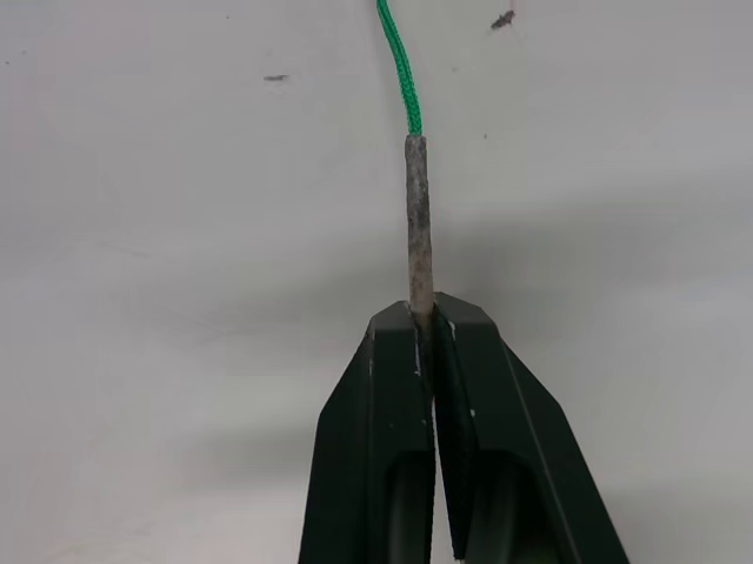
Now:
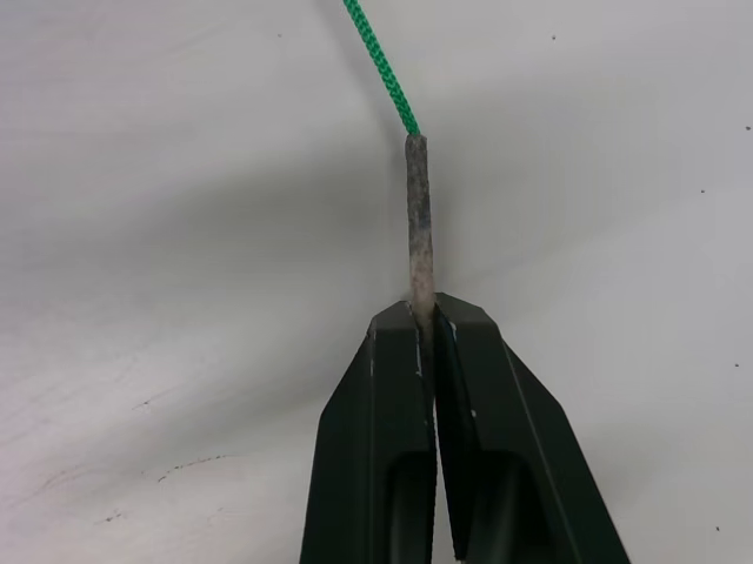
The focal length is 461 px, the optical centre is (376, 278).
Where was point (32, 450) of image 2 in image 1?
out of view
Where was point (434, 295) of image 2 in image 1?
on the gripper
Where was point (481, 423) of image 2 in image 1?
on the gripper
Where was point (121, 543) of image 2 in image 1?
out of view
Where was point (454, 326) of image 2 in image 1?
on the gripper
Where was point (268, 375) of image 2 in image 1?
out of view
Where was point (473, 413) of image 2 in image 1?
on the gripper
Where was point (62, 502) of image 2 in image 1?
out of view
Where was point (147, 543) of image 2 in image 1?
out of view
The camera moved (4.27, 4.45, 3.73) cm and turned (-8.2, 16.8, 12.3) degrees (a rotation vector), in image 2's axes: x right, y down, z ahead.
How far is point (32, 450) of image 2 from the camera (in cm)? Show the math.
Same point in image 1: out of view, so can't triangulate
Depth: about 9.2 cm
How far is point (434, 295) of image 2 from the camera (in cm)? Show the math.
Same point in image 1: it moves with the camera, so can't triangulate
Depth: about 8.8 cm
